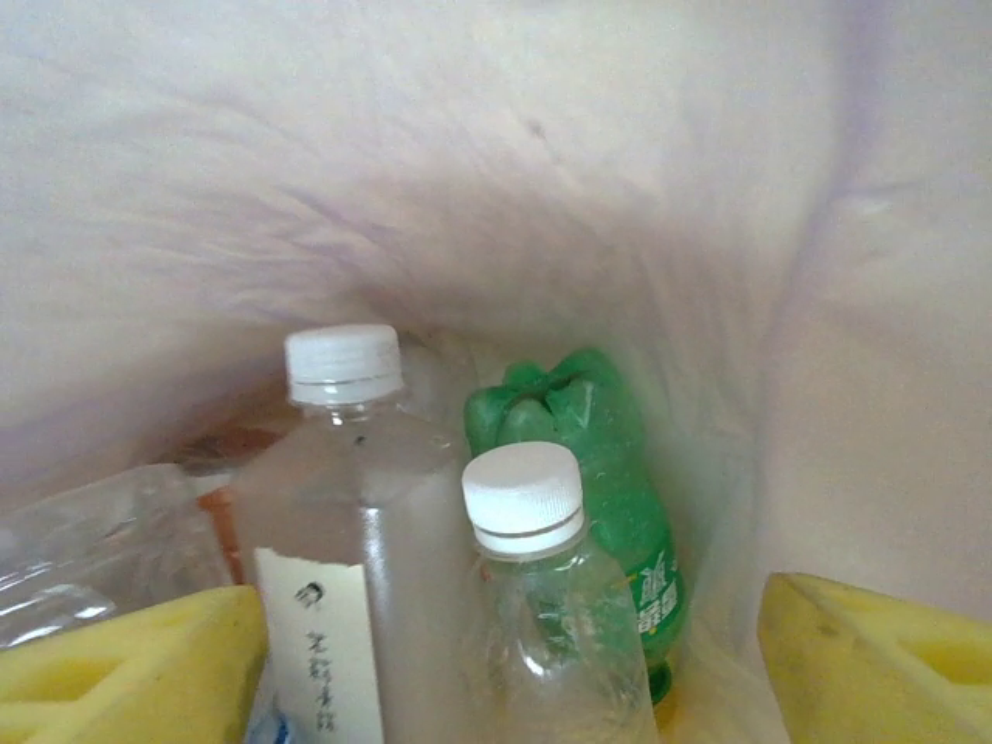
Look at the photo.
Prompt: A scan reads the image's pixels row by row starting from the bottom. Which does it reach first, the white ribbed cap seen at <521, 487> or the white-capped bottle seen at <552, 654>?
Response: the white-capped bottle

Prompt: Suppose the gripper picks items starting from the bottom of the frame and working up. Which of the green bottle seen at <580, 406> or the white-capped bottle seen at <552, 654> does it pick first?
Response: the white-capped bottle

